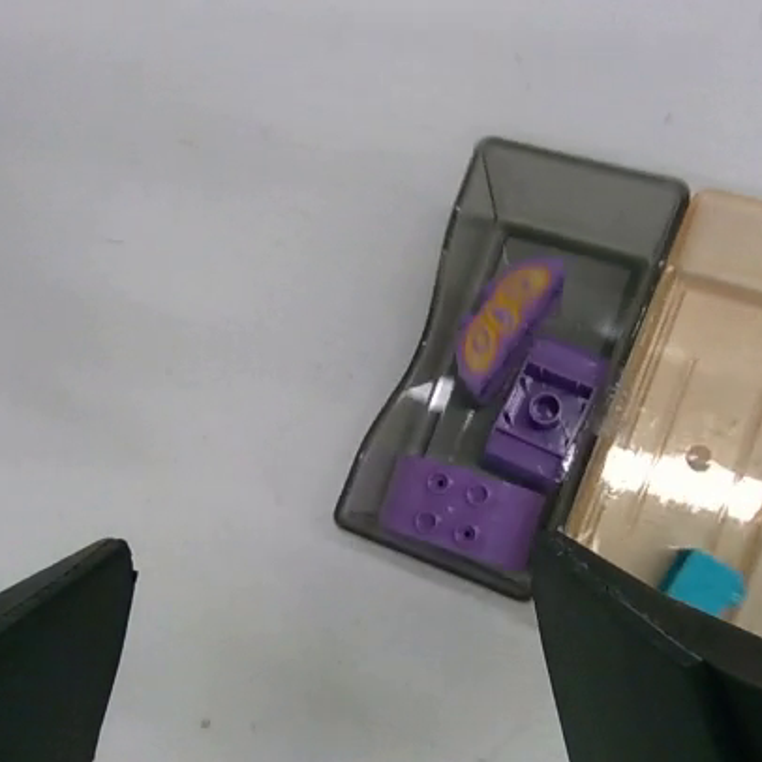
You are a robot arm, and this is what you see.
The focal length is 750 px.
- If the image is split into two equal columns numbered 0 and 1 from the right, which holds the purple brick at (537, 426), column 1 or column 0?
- Column 0.
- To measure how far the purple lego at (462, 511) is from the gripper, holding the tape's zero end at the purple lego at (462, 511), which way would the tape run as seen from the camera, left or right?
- Left.
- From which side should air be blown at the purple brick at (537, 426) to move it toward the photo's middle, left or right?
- Right.
